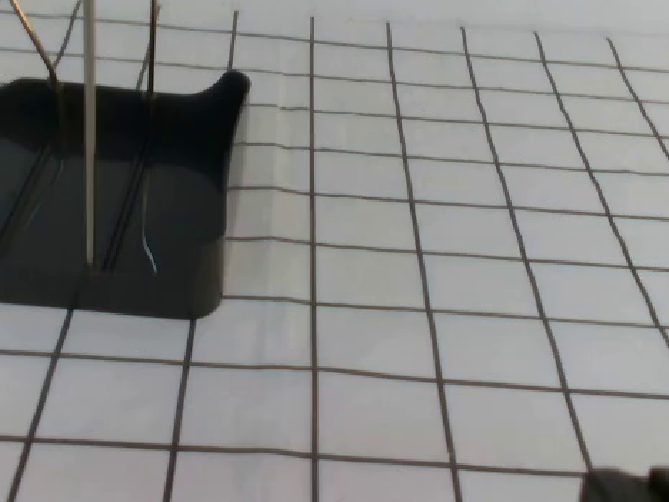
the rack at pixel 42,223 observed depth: 0.383 meters
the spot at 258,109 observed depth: 0.480 meters
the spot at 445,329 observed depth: 0.356 meters
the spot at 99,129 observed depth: 0.444 meters
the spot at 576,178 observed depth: 0.457 meters
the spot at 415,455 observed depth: 0.304 meters
